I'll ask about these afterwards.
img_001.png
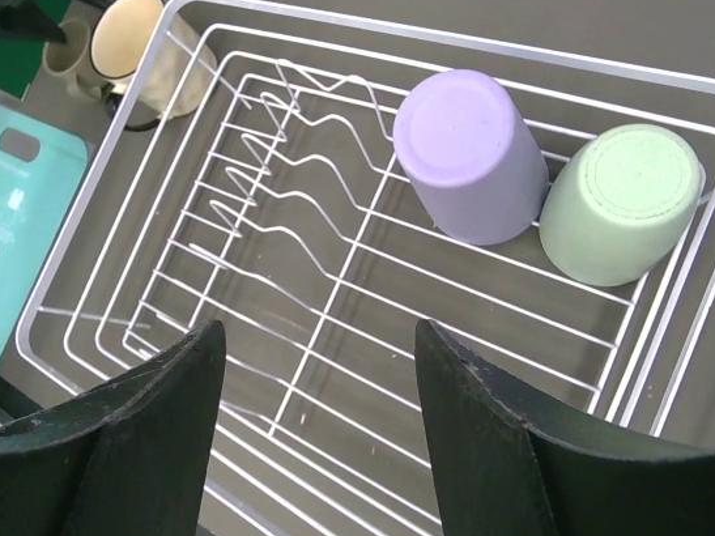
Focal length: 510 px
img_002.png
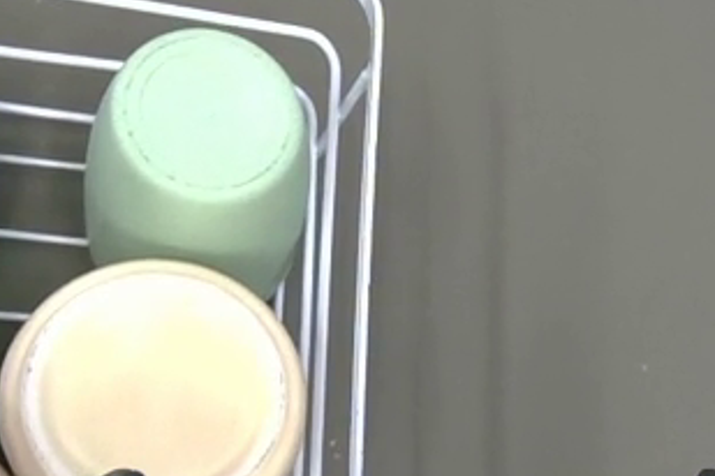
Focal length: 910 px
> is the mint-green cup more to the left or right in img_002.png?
left
